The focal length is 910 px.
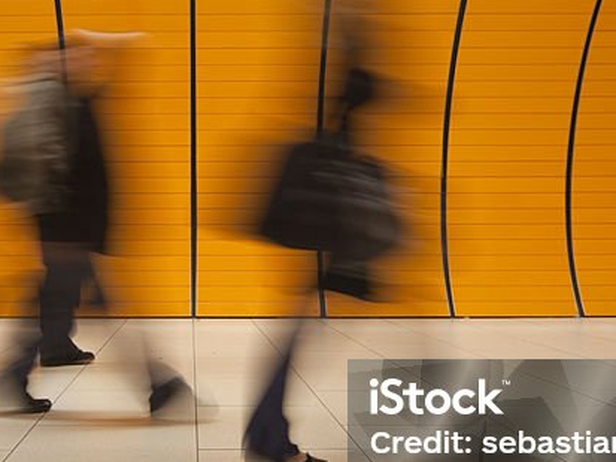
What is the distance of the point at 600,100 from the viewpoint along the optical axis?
1194 cm

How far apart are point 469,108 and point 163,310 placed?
184 inches

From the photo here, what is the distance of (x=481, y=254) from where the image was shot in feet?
39.7

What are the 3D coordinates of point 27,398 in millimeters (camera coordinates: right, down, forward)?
(-1766, 1058, 5533)

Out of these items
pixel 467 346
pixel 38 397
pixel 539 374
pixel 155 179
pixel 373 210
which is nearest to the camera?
pixel 373 210

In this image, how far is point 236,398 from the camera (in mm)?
6234

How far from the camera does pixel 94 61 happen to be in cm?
547

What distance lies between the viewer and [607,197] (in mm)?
12204

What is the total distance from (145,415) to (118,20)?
6.70 m

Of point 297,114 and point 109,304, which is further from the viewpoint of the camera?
point 109,304

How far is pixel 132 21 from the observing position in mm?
10963

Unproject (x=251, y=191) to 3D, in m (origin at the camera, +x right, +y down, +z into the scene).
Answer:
(-0.29, -0.19, 4.49)

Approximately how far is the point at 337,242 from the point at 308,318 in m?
0.47

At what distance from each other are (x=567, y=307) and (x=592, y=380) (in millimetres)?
5402

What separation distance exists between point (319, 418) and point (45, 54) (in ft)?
9.25

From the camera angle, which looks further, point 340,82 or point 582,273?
point 582,273

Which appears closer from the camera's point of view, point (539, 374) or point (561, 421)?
point (561, 421)

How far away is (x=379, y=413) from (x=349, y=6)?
2705mm

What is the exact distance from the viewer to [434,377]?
7.05 meters

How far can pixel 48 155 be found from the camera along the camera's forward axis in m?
5.40

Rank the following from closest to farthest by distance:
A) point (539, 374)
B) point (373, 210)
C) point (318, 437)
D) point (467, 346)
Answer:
point (373, 210), point (318, 437), point (539, 374), point (467, 346)

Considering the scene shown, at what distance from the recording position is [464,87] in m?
11.7

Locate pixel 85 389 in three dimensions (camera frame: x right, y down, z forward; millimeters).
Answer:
(-1608, 1149, 6397)
